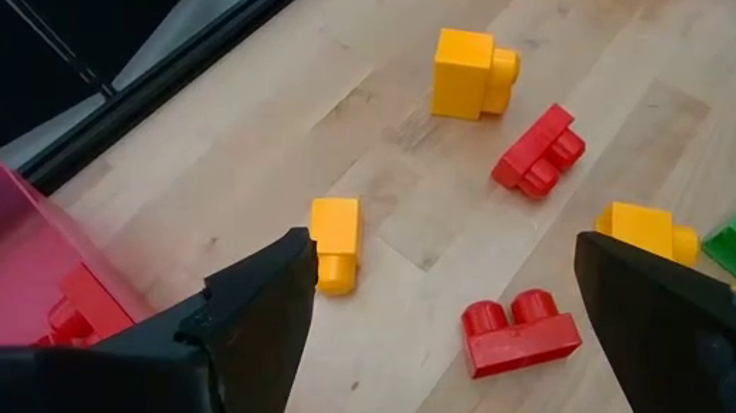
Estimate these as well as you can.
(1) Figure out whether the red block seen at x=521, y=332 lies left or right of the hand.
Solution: right
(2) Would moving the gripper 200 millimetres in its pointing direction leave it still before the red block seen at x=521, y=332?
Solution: no
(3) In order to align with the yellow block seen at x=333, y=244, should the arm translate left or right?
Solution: left
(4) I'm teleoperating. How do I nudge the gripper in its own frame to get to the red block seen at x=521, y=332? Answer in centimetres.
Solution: right: 5.9 centimetres / down: 12.0 centimetres / forward: 12.5 centimetres
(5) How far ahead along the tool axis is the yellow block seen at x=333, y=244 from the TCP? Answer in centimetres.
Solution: 16.3 centimetres
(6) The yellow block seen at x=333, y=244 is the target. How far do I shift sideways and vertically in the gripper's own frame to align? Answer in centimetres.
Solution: left: 5.4 centimetres / down: 8.3 centimetres
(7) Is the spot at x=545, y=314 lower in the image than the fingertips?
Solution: yes
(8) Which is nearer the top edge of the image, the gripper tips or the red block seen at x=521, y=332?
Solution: the gripper tips
